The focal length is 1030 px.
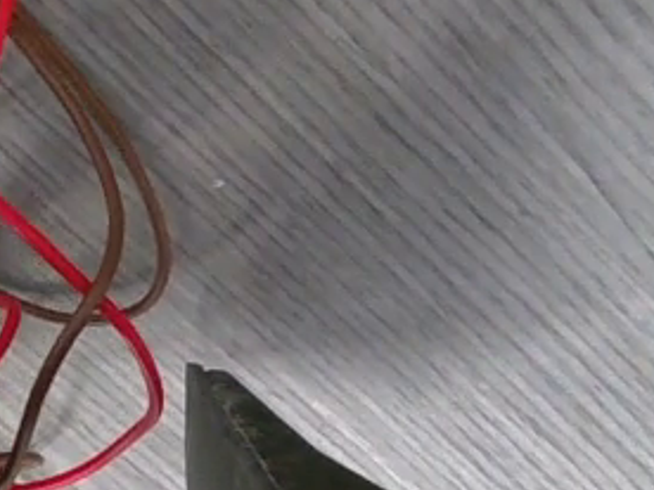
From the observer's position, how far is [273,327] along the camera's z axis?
0.156 metres

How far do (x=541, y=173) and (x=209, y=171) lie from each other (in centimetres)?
4.2

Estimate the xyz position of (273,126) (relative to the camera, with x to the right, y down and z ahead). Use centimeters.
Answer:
(-0.7, -1.5, 13.6)

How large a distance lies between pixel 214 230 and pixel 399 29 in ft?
0.128

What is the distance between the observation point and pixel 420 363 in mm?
158

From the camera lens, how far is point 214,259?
0.491ft

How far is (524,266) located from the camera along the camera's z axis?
0.146m

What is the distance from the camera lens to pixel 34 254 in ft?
0.498

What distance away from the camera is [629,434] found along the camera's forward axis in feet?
0.531

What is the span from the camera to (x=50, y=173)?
14.3cm

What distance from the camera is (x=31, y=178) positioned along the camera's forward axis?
14.4cm

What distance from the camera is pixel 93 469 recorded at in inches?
6.91

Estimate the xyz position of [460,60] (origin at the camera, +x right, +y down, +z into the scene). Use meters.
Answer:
(0.015, -0.022, 0.129)

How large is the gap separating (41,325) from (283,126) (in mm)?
55

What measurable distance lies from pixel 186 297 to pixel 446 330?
37 millimetres

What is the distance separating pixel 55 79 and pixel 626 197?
0.073m

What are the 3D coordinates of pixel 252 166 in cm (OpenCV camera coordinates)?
(-1.1, -1.1, 14.0)
